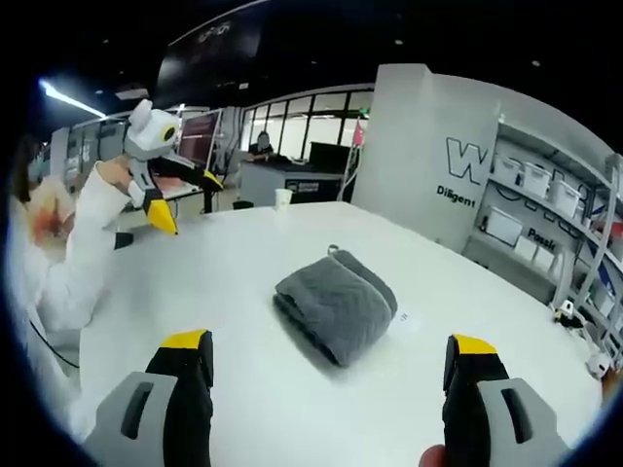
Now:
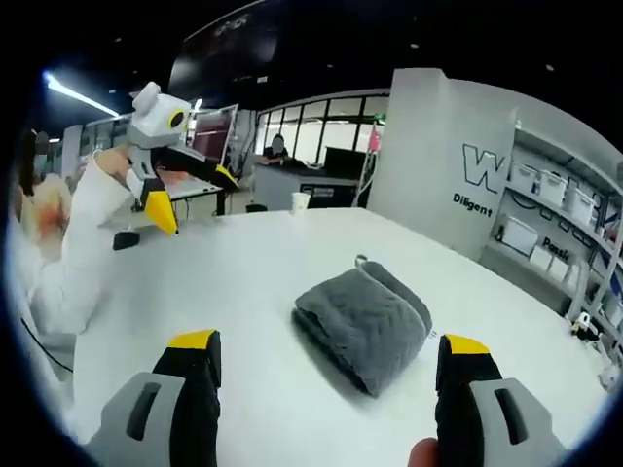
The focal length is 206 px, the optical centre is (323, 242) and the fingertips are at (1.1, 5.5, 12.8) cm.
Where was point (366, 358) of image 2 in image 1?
[333, 331]
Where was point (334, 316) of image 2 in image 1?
[307, 297]
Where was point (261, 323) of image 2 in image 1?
[246, 308]
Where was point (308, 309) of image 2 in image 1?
[285, 293]
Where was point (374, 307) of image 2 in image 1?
[341, 289]
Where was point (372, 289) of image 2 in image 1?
[340, 273]
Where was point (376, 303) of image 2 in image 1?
[343, 285]
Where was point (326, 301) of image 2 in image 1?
[300, 285]
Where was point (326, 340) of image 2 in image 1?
[302, 318]
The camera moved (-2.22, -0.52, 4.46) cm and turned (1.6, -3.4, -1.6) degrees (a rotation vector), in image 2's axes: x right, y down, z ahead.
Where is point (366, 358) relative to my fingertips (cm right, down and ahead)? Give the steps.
In image 1: (333, 331)
Lens distortion: too large to triangulate
Depth by eye ≈ 19.5 cm
Right of the camera ≈ 4.7 cm
Down from the camera ≈ 12.6 cm
Offset = (right, down, depth) - fingertips = (4.7, 12.6, 19.5) - (1.1, 5.5, 12.8) = (3.6, 7.1, 6.7) cm
Would the fingertips close on that exact spot? no
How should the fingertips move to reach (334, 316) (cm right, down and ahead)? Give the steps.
In image 1: (307, 297)
Lens distortion: too large to triangulate
Depth by eye ≈ 24.6 cm
Right of the camera ≈ 1.4 cm
Down from the camera ≈ 9.3 cm
Offset = (right, down, depth) - fingertips = (1.4, 9.3, 24.6) - (1.1, 5.5, 12.8) = (0.3, 3.8, 11.8) cm
Would the fingertips close on that exact spot? no
